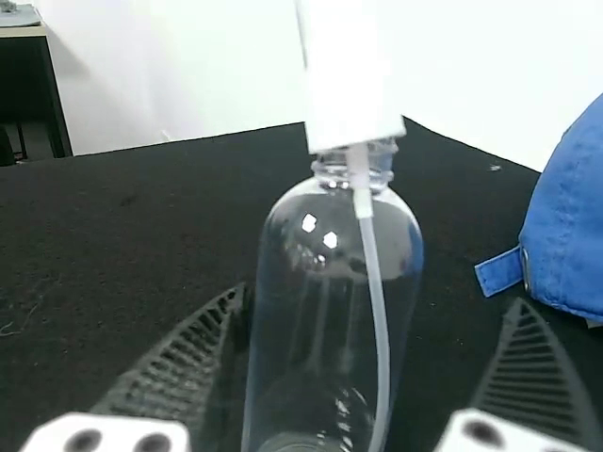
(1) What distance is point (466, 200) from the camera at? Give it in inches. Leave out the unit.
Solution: 11.6
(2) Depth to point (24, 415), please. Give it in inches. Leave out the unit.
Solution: 5.9
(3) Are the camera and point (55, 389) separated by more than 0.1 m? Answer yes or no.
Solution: Yes
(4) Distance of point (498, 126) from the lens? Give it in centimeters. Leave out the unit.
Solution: 41.2
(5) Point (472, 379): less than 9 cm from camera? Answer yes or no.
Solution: No
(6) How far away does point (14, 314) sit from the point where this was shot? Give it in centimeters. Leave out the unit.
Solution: 18.7
